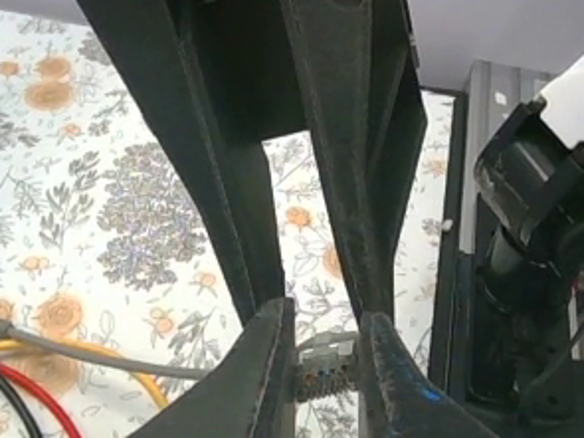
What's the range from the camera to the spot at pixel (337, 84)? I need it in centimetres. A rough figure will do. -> approximately 16 cm
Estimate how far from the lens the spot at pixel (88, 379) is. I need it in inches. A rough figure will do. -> approximately 19 in
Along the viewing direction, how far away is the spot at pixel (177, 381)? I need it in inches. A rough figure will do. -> approximately 19 in
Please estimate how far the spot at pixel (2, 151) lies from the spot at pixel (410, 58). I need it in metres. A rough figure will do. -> approximately 0.49 m
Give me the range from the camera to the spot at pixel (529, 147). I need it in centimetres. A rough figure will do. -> approximately 45 cm
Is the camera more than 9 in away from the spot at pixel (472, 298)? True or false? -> true
